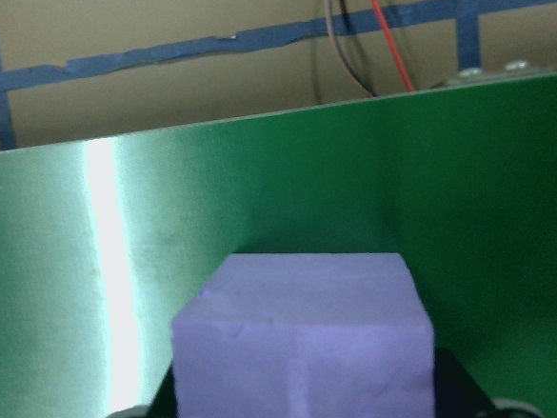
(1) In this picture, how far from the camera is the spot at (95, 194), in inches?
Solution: ~6.3 inches.
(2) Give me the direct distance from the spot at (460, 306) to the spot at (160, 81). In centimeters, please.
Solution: ~17.2 centimeters.
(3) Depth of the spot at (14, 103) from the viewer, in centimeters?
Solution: ~23.4 centimeters.
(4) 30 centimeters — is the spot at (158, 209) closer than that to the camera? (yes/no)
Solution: Yes.
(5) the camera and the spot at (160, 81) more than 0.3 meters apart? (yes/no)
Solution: No.
